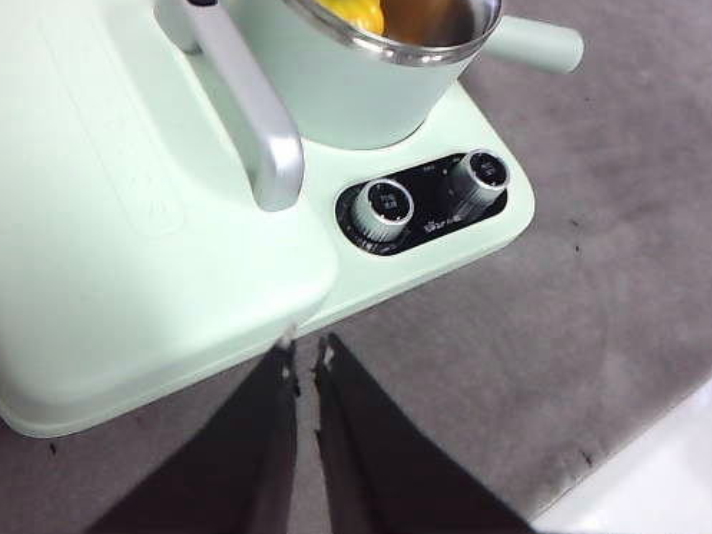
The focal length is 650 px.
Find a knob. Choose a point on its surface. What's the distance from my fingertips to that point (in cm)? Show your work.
Where the fingertips would meet: at (314, 357), depth: about 12.3 cm
Knob: at (381, 206), depth: about 37.4 cm
Ahead = object depth - fingertip depth = 37.4 - 12.3 = 25.1 cm
Right of the fingertips: about 4.1 cm
Down from the fingertips: about -2.6 cm
Total distance = sqrt(ahead^2 + right^2 + down^2) = sqrt(25.1^2 + 4.1^2 + (-2.6)^2) = 25.6 cm
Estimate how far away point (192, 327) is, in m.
0.288
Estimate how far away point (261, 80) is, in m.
0.326
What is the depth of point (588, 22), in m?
0.700
